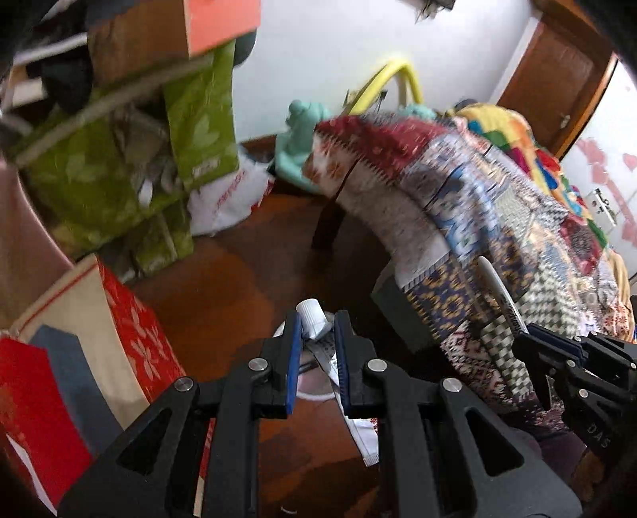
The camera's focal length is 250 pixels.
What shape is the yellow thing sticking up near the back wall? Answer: It's a curved arch, like an upside-down U.
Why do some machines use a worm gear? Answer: It gives a big speed reduction and high torque in a compact space.
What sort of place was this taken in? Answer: A cluttered room in a home
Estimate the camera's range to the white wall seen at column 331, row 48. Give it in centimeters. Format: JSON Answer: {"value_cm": 75.7}
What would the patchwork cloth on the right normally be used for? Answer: It's normally used as a cover to keep someone warm or to dress a bed or seat.
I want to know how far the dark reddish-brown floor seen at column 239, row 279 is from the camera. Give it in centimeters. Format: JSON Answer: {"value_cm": 71.6}
